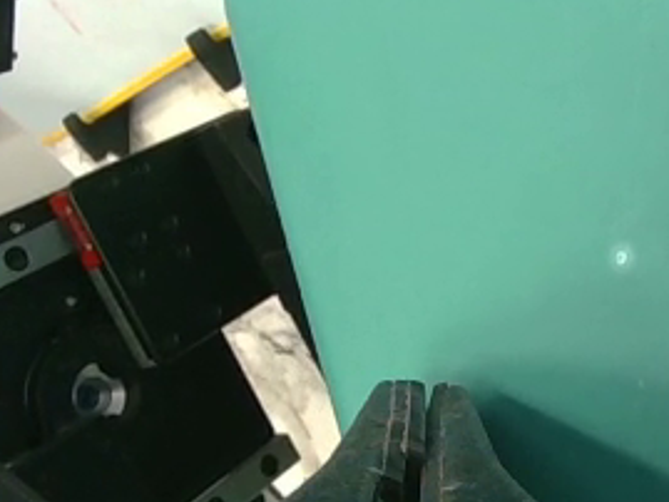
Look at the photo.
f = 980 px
Question: please estimate depth for point (x=125, y=376)
Give it in m. A rough figure will do.
Answer: Its depth is about 0.25 m.

Question: Tell me the distance from the viewpoint to point (x=118, y=167). Give it in m. A rough figure will do.
Answer: It's 0.25 m away.

Question: how far away is point (x=620, y=294) from the camera in this shot
Give it in m. A rough figure will do.
Answer: That's 0.12 m.

Question: What is the Euclidean distance between point (x=613, y=493) and point (x=125, y=376), in m? A rough figure will do.
Answer: That's roughly 0.16 m.

Question: distance camera point (x=613, y=493)
Give it in m. A rough figure will do.
Answer: It's 0.12 m away.

Question: Which has the larger depth value, point (x=627, y=356) or point (x=53, y=142)?
Answer: My answer is point (x=53, y=142).

